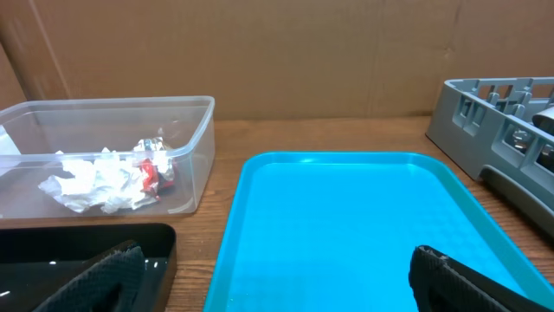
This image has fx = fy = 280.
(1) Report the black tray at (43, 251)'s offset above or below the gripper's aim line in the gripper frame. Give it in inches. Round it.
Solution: Go 6 inches down.
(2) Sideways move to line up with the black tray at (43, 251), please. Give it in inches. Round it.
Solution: My estimate is 10 inches left.
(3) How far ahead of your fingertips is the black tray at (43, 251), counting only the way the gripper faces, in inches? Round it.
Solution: That'd be 6 inches.
